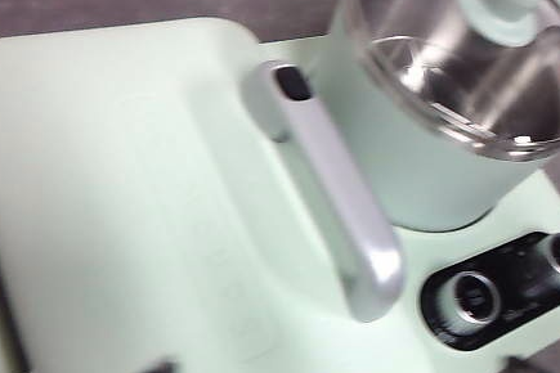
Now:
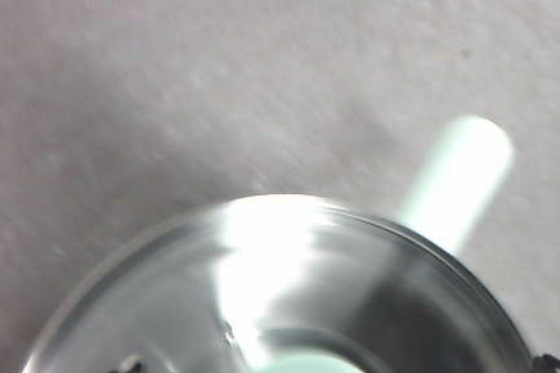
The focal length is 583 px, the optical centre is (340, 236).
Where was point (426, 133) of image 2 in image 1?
hidden
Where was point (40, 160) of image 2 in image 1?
out of view
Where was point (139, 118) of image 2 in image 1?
out of view
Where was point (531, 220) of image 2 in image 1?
hidden
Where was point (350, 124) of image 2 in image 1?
hidden
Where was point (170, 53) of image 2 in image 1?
out of view
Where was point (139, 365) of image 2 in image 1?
on the gripper
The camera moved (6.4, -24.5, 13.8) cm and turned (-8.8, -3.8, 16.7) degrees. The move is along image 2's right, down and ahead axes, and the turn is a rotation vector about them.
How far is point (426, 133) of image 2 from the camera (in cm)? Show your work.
In image 1: hidden, so can't triangulate
Depth by eye ≈ 39.4 cm
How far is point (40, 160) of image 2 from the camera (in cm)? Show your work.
In image 1: out of view, so can't triangulate
Depth by eye ≈ 34.1 cm
